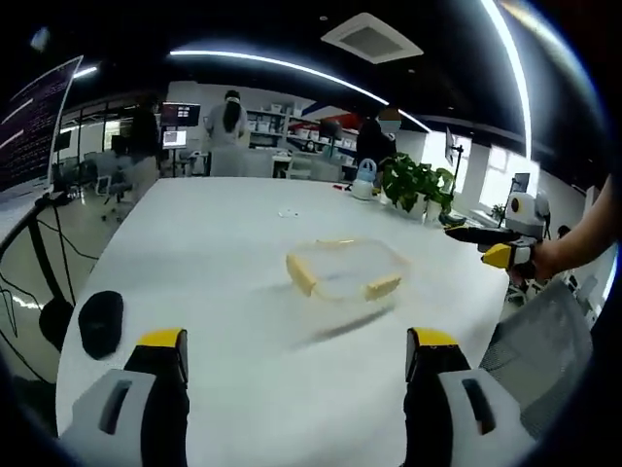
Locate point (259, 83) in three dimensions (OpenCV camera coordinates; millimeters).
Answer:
(-1172, -3880, 4086)

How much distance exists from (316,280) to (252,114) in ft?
18.065

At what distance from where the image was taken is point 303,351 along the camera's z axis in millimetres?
205

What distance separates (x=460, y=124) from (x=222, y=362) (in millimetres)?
6395

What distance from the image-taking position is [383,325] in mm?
258

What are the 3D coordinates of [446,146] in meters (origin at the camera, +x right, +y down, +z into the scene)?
(1.525, -0.968, 1.689)

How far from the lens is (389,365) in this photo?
194 millimetres

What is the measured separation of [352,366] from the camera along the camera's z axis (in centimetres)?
19.2

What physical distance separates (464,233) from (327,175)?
2.672m

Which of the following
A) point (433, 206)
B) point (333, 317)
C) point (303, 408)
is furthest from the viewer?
point (433, 206)

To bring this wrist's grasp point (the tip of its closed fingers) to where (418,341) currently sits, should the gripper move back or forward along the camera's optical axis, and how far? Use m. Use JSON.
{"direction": "back", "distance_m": 0.042}

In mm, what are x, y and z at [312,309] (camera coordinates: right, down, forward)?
(9, 102, 271)

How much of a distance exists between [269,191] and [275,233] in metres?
0.433

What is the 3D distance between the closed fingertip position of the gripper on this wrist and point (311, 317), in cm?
14.5

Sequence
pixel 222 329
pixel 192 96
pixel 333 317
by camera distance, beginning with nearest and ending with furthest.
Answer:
1. pixel 222 329
2. pixel 333 317
3. pixel 192 96

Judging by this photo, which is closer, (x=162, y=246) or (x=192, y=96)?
(x=162, y=246)

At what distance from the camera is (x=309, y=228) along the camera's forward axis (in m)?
0.542

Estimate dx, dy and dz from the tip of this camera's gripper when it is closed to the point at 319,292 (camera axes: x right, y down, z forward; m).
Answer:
(0.017, 0.010, 0.091)

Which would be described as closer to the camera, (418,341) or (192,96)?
(418,341)

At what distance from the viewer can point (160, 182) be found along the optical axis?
0.790 metres

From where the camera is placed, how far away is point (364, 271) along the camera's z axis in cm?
38.4

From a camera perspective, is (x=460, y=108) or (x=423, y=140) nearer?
(x=460, y=108)

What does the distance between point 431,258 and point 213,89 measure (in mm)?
5748

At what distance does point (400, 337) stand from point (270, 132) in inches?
218.45

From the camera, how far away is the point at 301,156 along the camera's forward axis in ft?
9.475

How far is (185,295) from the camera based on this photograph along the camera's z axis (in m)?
0.242

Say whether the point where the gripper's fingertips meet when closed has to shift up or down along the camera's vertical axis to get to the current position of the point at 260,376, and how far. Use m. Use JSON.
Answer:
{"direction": "down", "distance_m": 0.089}
